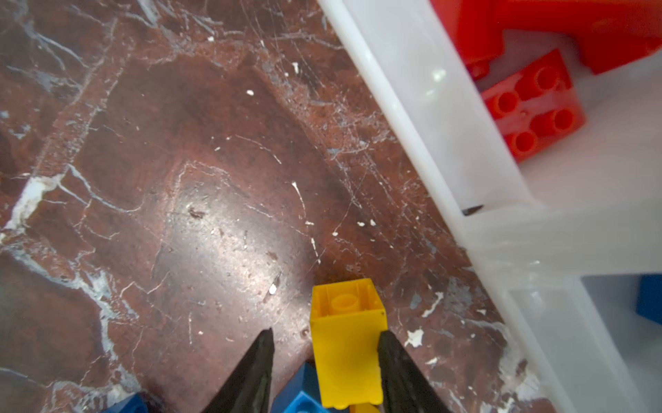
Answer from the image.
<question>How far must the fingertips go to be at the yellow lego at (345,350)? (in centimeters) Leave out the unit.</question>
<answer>1.0</answer>
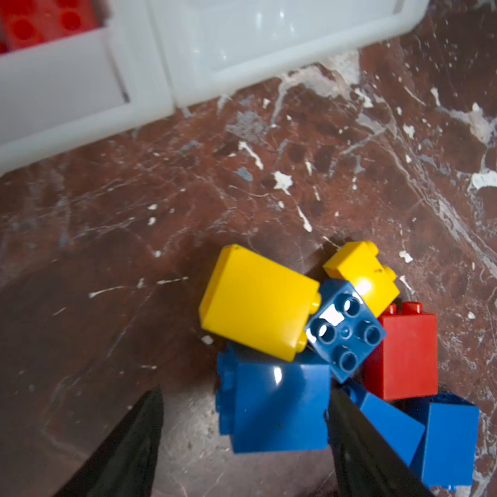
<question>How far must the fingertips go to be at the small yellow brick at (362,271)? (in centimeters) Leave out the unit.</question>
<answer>8.0</answer>
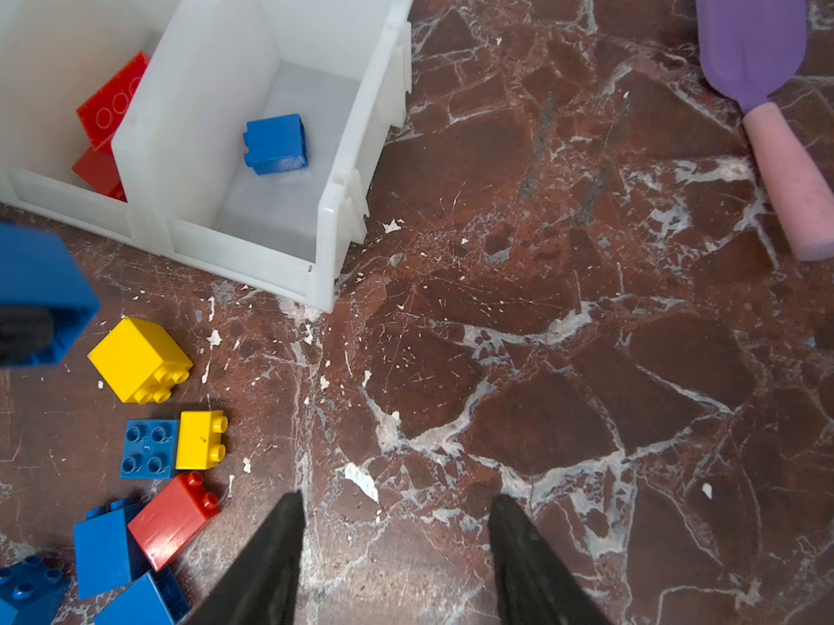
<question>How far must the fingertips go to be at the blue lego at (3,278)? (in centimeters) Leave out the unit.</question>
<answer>14.1</answer>
